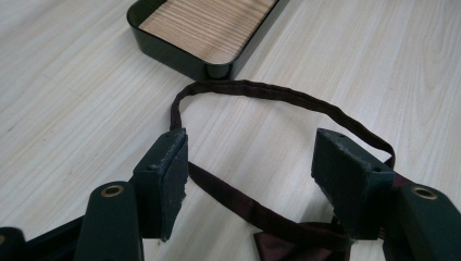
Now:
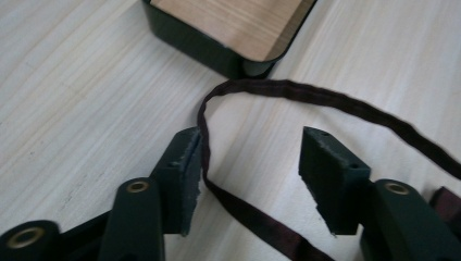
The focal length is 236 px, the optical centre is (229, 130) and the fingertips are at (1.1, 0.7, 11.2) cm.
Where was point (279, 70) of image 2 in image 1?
[241, 74]
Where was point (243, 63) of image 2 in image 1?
[207, 68]
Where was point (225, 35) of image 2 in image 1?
[196, 49]
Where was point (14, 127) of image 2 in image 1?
[32, 121]
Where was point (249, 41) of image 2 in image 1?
[215, 53]
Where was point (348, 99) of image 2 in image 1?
[292, 92]
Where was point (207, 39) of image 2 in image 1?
[180, 52]
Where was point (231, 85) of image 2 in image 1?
[198, 85]
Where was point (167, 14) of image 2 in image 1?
[151, 35]
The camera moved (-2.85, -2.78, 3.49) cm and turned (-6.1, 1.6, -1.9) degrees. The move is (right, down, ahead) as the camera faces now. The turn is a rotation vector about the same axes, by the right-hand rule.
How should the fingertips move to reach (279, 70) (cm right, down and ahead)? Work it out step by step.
Match in image 1: (241, 74)
Lens distortion: small
With the camera's turn undone = (241, 74) rotated by (6.1, -1.6, 1.9) degrees = (237, 47)
Parallax in x = 237 - 279 = -42 px
Pixels from centre = 237 - 229 = 8 px
Depth = (focal length * move right - pixels from centre * move ahead) / parallax = (236 * (-2.85) - 8 * 3.49) / (-42) = (-672.6 - 27.92) / (-42) = -700.52 / (-42) = 16.7 cm
Right of the camera = (x - centre x) * depth / focal length = (279 - 229) * 16.7 / 236 = 3.5 cm
Down from the camera = (y - centre y) * depth / focal length = (70 - 130) * 16.7 / 236 = -4.2 cm
From the fingertips = (right, down, depth) - fingertips = (3.5, -4.2, 16.7) - (1.1, 0.7, 11.2) = (2.4, -4.9, 5.5) cm
Between the fingers? no
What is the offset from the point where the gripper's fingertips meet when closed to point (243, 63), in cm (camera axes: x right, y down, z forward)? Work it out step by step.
Match in image 1: (207, 68)
Lens distortion: small
With the camera's turn undone = (207, 68) rotated by (6.1, -1.6, 1.9) degrees = (202, 39)
Parallax in x = 202 - 243 = -41 px
Pixels from centre = 202 - 229 = -27 px
Depth = (focal length * move right - pixels from centre * move ahead) / parallax = (236 * (-2.85) - (-27) * 3.49) / (-41) = (-672.6 - (-94.23)) / (-41) = -578.37 / (-41) = 14.1 cm
Right of the camera = (x - centre x) * depth / focal length = (243 - 229) * 14.1 / 236 = 0.8 cm
Down from the camera = (y - centre y) * depth / focal length = (63 - 130) * 14.1 / 236 = -4.0 cm
From the fingertips = (right, down, depth) - fingertips = (0.8, -4.0, 14.1) - (1.1, 0.7, 11.2) = (-0.3, -4.7, 2.9) cm
Between the fingers? no
